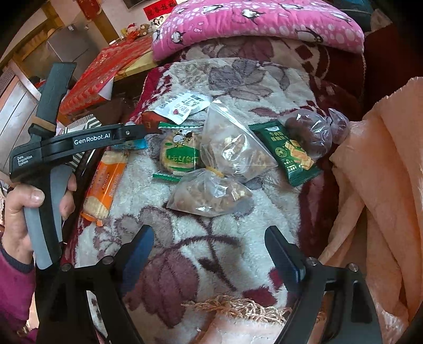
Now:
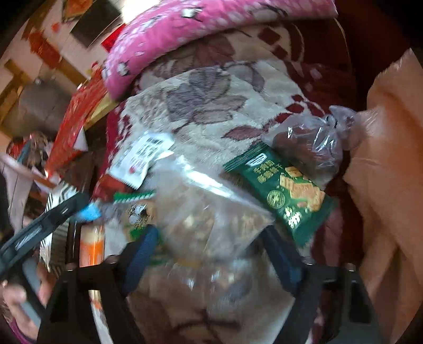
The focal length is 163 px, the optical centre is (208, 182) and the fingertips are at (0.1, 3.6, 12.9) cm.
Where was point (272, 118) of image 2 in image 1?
[288, 110]
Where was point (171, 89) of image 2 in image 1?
[216, 67]
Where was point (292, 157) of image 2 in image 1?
[296, 135]
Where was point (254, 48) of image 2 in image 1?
[289, 57]
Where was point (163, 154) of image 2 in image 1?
[203, 108]
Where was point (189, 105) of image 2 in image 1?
[227, 83]
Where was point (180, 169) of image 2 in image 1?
[225, 113]
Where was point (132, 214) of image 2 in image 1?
[178, 134]
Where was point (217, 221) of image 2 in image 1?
[245, 146]
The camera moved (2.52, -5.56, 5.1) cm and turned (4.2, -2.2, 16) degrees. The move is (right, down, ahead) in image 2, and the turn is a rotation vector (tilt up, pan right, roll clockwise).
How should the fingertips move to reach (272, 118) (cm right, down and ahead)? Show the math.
Match in image 1: (288, 110)
Lens distortion: too large to triangulate
Depth by eye ≈ 17.4 cm
Right of the camera ≈ 7.6 cm
Down from the camera ≈ -7.6 cm
From the fingertips = (right, down, depth) - fingertips = (7.6, -7.6, 17.4) - (0.1, 3.6, 12.9) = (7.5, -11.2, 4.5) cm
If I closed now, would that point be between the fingertips? no
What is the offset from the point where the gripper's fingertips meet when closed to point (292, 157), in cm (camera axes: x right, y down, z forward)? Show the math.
Match in image 1: (296, 135)
Lens distortion: too large to triangulate
Depth by eye ≈ 12.8 cm
Right of the camera ≈ 7.3 cm
Down from the camera ≈ -2.2 cm
From the fingertips = (right, down, depth) - fingertips = (7.3, -2.2, 12.8) - (0.1, 3.6, 12.9) = (7.2, -5.8, -0.1) cm
If I closed now, would that point be between the fingertips? no
